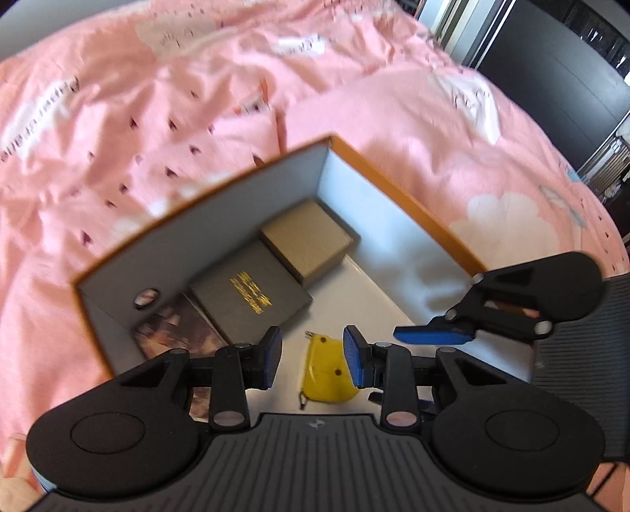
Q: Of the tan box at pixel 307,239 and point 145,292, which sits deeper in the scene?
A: tan box at pixel 307,239
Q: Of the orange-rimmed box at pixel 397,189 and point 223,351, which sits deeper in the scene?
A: orange-rimmed box at pixel 397,189
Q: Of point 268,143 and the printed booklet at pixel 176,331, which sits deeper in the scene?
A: point 268,143
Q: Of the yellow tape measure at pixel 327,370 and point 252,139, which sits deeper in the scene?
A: point 252,139
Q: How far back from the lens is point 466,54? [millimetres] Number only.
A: 1328
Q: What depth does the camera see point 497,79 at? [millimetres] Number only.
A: 1293
